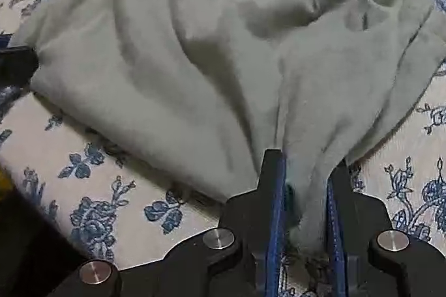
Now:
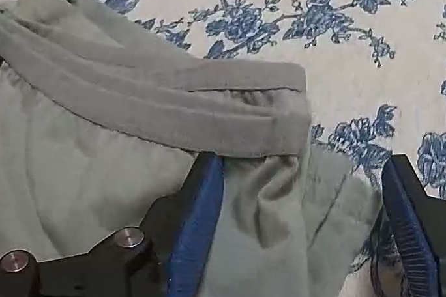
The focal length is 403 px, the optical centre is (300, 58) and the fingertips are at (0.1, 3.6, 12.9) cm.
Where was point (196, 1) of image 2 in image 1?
out of view
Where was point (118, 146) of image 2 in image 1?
out of view
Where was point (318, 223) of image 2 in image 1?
[411, 36]
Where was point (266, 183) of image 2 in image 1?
out of view
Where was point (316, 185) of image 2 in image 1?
[410, 11]
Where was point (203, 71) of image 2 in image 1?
out of view
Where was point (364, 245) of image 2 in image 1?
out of view
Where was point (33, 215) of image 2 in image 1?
[176, 45]
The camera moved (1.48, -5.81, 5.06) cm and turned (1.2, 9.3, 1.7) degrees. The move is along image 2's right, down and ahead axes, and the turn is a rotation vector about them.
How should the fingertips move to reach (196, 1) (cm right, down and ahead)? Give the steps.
In image 1: out of view, so can't triangulate
Estimated depth ≈ 20.9 cm
Right of the camera ≈ -5.6 cm
Down from the camera ≈ -3.0 cm
From the fingertips = (right, down, depth) − fingertips = (-5.6, -3.0, 20.9) − (0.1, 3.6, 12.9) = (-5.7, -6.6, 8.0) cm
Between the fingers? no
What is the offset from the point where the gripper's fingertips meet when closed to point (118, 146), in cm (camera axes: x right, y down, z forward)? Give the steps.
In image 1: out of view, so can't triangulate
Estimated depth ≈ 12.6 cm
Right of the camera ≈ -6.2 cm
Down from the camera ≈ 3.1 cm
From the fingertips = (right, down, depth) − fingertips = (-6.2, 3.1, 12.6) − (0.1, 3.6, 12.9) = (-6.3, -0.5, -0.3) cm
Between the fingers? no
